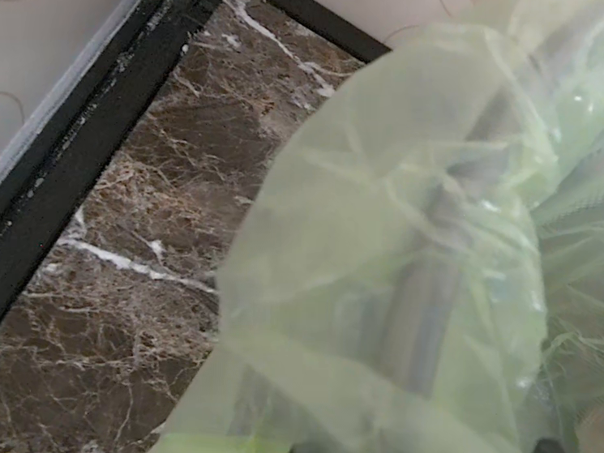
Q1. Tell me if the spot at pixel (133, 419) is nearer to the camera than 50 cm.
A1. yes

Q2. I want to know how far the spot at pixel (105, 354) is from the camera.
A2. 33.6 cm

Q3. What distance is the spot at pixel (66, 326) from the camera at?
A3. 33.6 cm

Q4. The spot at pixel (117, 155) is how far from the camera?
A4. 36.3 cm

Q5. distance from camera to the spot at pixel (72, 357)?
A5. 33.4 cm

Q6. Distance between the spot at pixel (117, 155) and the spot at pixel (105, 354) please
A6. 10.8 cm

